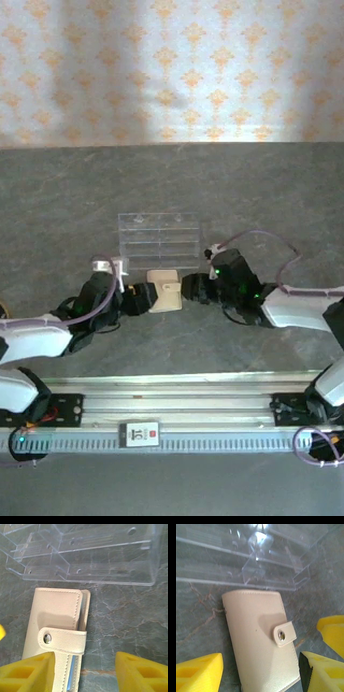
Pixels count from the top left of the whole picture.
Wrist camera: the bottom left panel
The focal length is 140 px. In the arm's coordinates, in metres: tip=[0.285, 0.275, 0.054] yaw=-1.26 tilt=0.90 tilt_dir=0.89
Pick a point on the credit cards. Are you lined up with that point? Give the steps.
Credit cards: at (71, 669)
Where the gripper would land if it went straight down: (108, 654)
Gap right in the picture ≈ -0.034 m
Gap up in the picture ≈ -0.014 m
Picture right, in the arm's axes = (cos(yaw), sin(yaw)) = (cos(-1.26), sin(-1.26)) = (0.306, -0.952)
Picture up, in the arm's axes = (-sin(yaw), cos(yaw)) = (0.952, 0.306)
Move = gap right · picture right + gap up · picture up = -0.034 · (0.306, -0.952) + (-0.014) · (0.952, 0.306) = (-0.024, 0.028) m
Target = tip + move = (0.285, 0.275) + (-0.024, 0.028) = (0.261, 0.303) m
Distance to move = √((-0.024)² + 0.028²) = 0.037 m
Lined up (within 0.02 m)? 0.037 ≥ 0.02, so no
